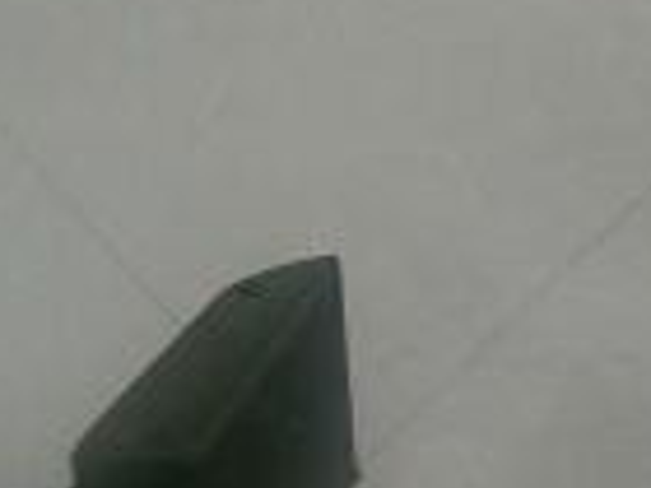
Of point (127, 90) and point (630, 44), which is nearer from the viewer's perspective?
point (630, 44)

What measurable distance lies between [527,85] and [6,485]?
88 mm

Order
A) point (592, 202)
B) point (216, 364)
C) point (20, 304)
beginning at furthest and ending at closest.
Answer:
point (20, 304) → point (592, 202) → point (216, 364)

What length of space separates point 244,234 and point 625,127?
0.056m

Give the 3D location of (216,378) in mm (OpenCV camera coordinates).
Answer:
(-7, 10, 78)

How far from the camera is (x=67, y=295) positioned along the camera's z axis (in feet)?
0.507

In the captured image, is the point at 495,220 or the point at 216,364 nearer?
the point at 216,364

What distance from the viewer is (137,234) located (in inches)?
6.16

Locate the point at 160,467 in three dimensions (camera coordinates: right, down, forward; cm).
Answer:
(-1.0, 1.4, 6.9)

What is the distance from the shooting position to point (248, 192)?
0.506ft

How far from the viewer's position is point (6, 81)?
17.9 cm

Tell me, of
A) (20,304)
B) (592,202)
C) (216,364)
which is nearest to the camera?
(216,364)

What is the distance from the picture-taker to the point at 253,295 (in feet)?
0.308

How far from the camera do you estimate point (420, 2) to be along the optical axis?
0.535 ft

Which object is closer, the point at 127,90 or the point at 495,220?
the point at 495,220

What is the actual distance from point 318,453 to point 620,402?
4.7cm

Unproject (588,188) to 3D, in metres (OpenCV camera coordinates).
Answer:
(0.036, -0.008, 0.138)

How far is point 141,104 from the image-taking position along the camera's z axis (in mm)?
169

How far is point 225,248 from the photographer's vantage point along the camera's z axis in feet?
0.495

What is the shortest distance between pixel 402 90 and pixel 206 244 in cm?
3.6

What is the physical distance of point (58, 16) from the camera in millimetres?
184

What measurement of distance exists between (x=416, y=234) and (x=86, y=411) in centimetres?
4.9
